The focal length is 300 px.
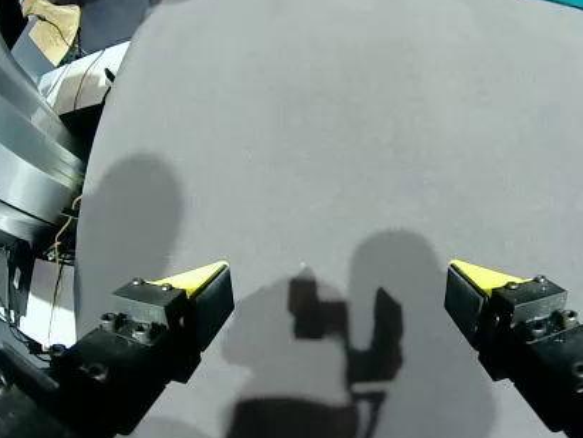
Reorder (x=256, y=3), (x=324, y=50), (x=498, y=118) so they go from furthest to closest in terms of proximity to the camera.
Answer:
(x=256, y=3) > (x=324, y=50) > (x=498, y=118)

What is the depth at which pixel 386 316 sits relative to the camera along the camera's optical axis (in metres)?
0.22

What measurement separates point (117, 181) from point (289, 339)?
23.3cm

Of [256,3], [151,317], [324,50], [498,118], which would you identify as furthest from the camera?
[256,3]

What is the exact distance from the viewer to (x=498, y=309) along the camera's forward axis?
0.07 m

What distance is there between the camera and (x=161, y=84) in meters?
0.31

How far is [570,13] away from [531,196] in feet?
1.31

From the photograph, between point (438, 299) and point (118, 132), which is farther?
point (118, 132)

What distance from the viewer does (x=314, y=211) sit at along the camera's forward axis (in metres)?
0.25

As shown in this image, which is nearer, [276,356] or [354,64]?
[276,356]

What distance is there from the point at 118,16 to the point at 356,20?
1655 millimetres

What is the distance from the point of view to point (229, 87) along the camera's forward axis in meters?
0.29

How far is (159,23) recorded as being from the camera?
0.35m

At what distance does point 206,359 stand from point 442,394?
0.19 meters

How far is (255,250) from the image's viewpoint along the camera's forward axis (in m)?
0.25

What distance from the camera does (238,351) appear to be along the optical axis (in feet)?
0.75

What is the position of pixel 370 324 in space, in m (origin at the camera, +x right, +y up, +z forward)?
(0.057, -0.084, 0.219)

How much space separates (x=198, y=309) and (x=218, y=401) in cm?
18.5

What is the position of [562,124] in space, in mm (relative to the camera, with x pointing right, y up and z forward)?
(296, 89, 219)

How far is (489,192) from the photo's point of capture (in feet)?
0.73

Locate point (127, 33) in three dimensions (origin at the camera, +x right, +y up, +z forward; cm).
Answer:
(-103.2, 100.7, 134.3)

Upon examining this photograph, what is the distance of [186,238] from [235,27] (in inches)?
10.13
